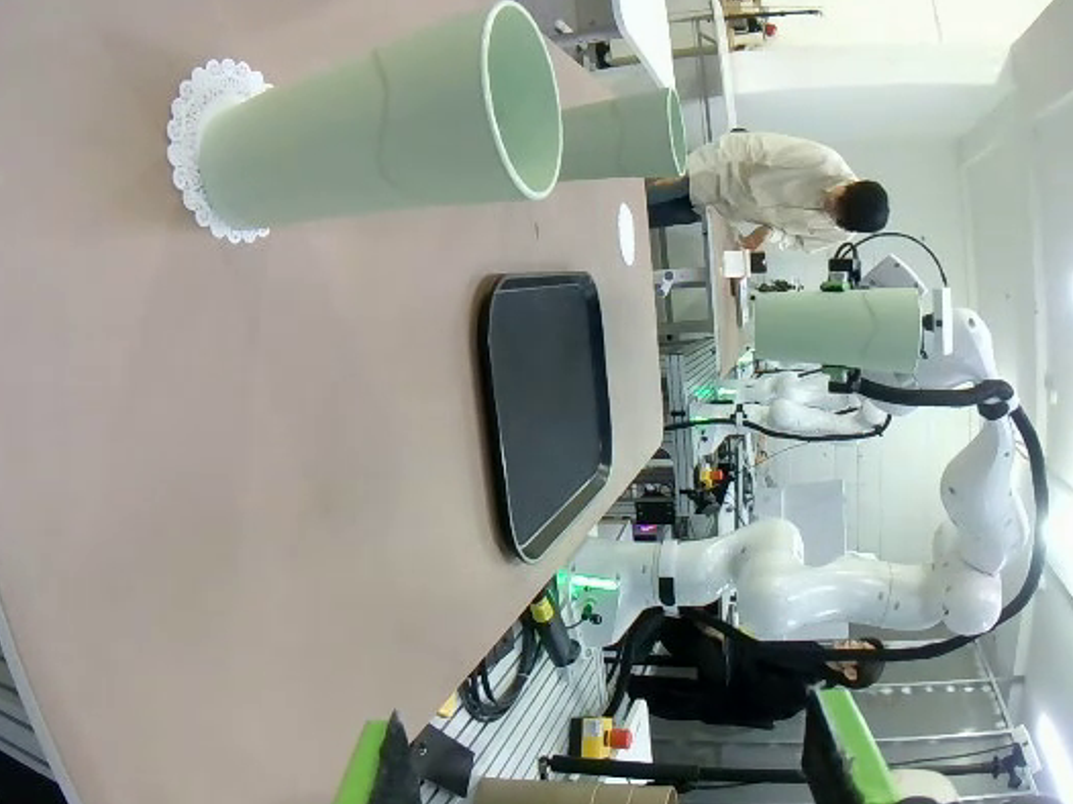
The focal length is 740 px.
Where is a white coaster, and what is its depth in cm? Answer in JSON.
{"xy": [219, 84], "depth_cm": 28.7}
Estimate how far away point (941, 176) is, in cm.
412.4
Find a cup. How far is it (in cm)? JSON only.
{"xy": [441, 119], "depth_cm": 25.1}
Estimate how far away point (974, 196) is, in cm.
412.4
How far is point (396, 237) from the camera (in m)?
0.457
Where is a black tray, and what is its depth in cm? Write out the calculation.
Position in the image: (539, 319)
Endpoints: (536, 273), (557, 535)
Size in pixels = √((557 − 536)² + (535 − 273)²) = 263 px
Real size ≈ 26.1 cm
Distance = focal length × real size / size in pixels = 740 × 26.1 / 263 = 73.4 cm
